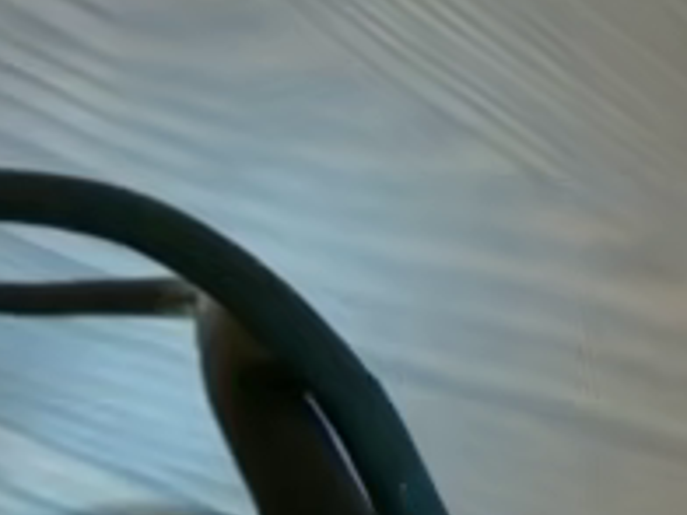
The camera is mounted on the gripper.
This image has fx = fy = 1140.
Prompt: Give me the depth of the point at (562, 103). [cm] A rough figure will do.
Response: Approximately 34cm.

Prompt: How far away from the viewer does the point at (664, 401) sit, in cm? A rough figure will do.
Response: I'd say 35cm.

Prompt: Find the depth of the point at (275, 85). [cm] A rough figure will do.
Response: Maybe 31cm.

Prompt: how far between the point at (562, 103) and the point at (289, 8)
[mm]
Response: About 86mm, straight-line.

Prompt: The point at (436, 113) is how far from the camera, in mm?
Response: I'd say 322mm.

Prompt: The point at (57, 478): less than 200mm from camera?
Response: no

